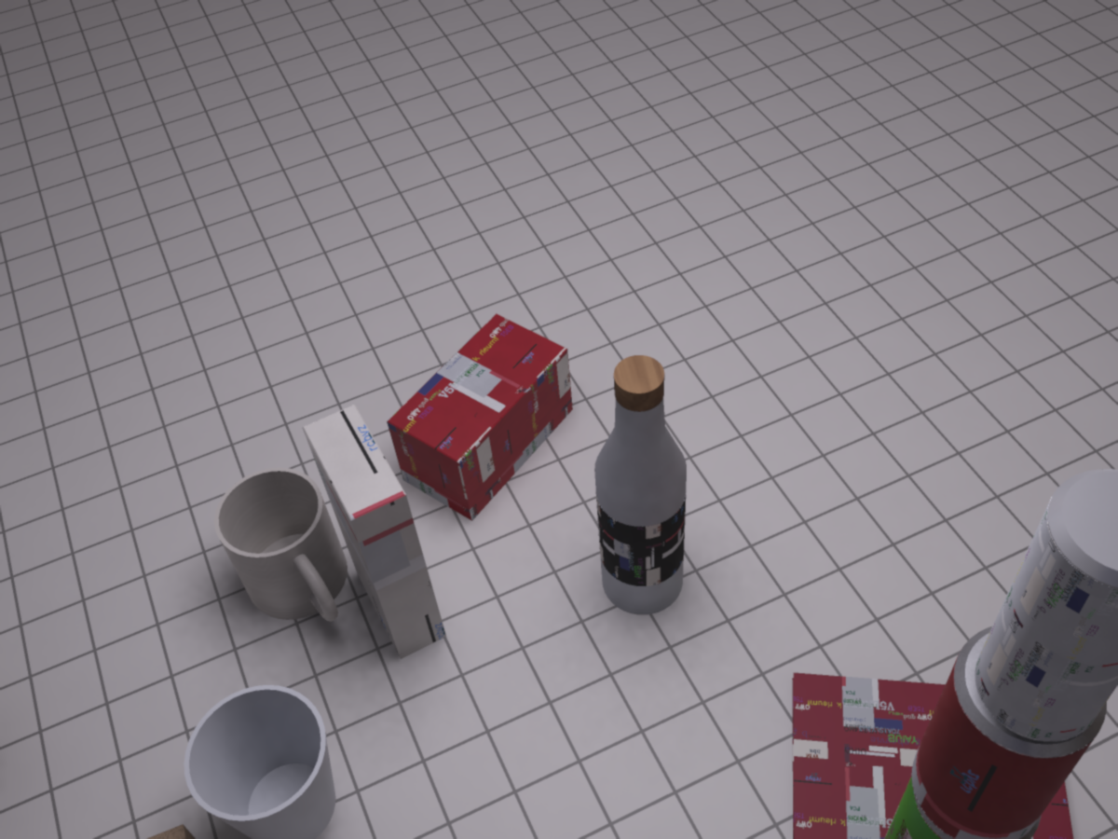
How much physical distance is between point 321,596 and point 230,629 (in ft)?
0.35

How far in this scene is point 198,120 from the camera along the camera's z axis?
4.138 ft

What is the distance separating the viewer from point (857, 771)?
0.75m

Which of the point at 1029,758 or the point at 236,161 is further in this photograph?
the point at 236,161

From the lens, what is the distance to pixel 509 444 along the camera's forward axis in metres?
0.90

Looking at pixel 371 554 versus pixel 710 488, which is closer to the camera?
pixel 371 554

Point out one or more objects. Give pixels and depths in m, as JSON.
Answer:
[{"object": "mug", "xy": [273, 526], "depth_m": 0.888}, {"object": "can", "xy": [1059, 618], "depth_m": 0.436}]

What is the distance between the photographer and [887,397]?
95.8cm

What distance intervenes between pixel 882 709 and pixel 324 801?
370 millimetres

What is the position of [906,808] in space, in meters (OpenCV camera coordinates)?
(0.191, 0.214, 0.640)

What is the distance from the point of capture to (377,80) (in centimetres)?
128.7

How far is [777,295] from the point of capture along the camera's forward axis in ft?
3.41

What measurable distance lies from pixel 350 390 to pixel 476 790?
0.38m

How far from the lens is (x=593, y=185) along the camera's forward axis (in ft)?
3.77

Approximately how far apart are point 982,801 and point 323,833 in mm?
419

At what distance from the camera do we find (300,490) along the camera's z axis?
0.86 m

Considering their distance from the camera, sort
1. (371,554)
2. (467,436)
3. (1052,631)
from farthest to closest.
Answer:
(467,436)
(371,554)
(1052,631)

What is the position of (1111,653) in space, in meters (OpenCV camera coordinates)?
(0.209, 0.089, 0.440)
